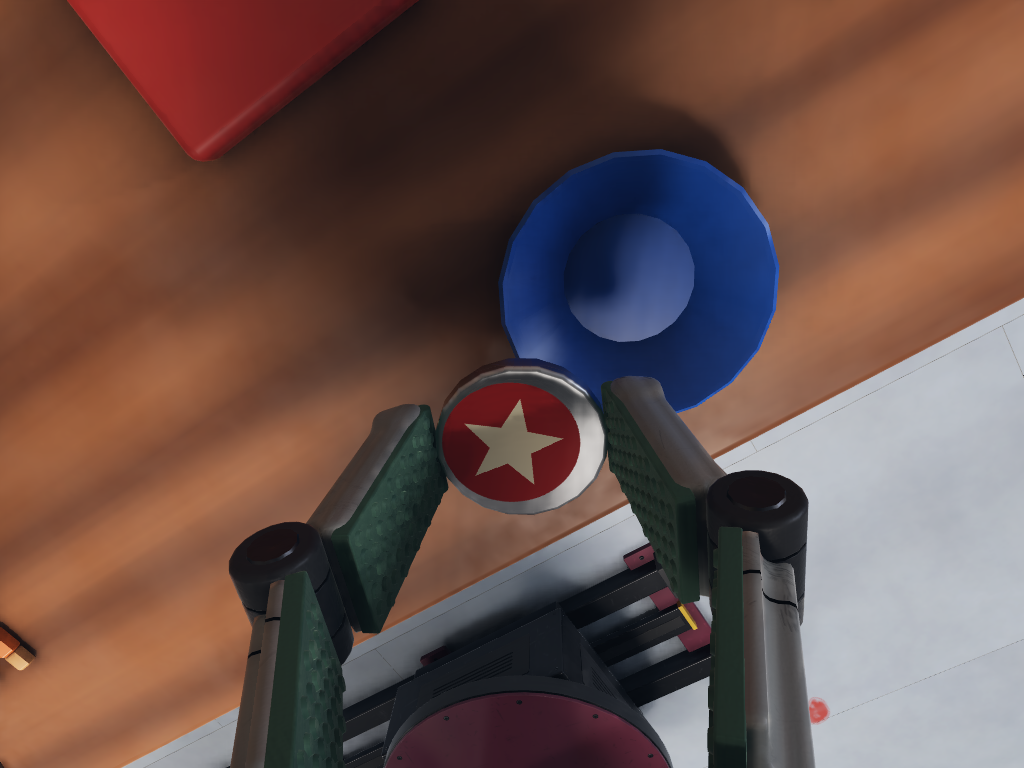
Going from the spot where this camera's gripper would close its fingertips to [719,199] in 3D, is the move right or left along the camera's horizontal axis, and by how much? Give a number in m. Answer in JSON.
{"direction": "right", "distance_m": 0.052}

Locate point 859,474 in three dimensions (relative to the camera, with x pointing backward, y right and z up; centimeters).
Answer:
(-111.5, 57.5, -15.0)

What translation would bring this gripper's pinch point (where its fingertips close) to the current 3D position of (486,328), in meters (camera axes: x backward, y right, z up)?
(-0.055, -0.010, 0.034)

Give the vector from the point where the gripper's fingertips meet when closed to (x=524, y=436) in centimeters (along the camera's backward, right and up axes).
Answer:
(-0.3, 0.1, 0.4)

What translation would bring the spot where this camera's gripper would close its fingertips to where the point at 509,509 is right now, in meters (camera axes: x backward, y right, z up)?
(-0.013, -0.003, -0.015)

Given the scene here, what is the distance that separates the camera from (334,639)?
4.80 inches

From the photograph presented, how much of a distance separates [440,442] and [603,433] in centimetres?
3.9

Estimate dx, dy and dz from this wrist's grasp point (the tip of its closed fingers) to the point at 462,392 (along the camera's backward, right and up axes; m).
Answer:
(0.001, -0.014, 0.015)

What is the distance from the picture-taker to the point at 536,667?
3.462ft

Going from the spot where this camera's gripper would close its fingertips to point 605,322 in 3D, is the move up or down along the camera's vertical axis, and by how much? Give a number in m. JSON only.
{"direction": "up", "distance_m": 0.036}

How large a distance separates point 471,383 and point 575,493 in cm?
3.9

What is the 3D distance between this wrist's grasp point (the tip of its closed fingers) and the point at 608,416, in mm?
23

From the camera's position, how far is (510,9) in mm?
179

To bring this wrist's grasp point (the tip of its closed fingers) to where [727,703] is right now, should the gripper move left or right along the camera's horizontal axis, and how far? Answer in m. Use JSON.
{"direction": "right", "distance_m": 0.023}

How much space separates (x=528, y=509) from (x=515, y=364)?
1.56 inches

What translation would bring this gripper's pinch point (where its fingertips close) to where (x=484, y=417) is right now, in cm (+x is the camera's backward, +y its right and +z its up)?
(-0.1, -0.9, 0.9)

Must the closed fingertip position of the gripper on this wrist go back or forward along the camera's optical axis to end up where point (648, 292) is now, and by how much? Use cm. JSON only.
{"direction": "forward", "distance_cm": 4.5}

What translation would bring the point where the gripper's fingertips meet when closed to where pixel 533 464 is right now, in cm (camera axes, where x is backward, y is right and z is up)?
(-0.6, 0.3, -0.3)

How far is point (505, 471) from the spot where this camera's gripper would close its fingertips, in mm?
10

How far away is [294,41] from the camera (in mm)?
171
